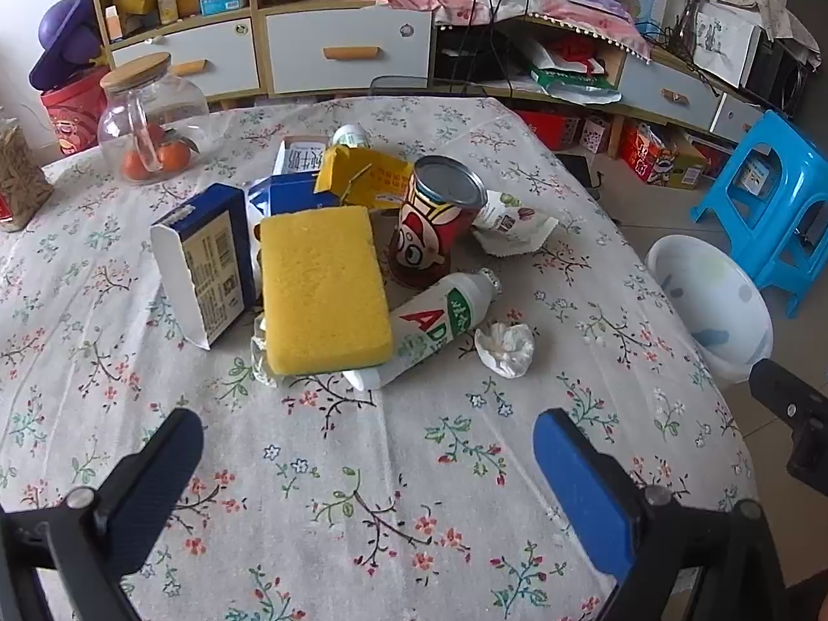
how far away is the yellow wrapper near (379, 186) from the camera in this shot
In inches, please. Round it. From the lens, the yellow wrapper near (379, 186) is about 12 inches away.
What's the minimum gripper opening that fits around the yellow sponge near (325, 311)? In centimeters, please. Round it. From the image, the width of the yellow sponge near (325, 311) is estimated at 6 centimeters.
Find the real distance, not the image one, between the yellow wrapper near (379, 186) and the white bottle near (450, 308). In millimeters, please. Measured in 3D, the distance from the yellow wrapper near (379, 186) to the white bottle near (450, 308) is 131 millimeters.
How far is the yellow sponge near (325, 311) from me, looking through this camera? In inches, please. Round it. The camera is separated from the yellow sponge near (325, 311) by 7 inches.
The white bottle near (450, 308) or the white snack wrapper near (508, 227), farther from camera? Seen from the camera, of the white bottle near (450, 308) and the white snack wrapper near (508, 227) the further one is the white snack wrapper.
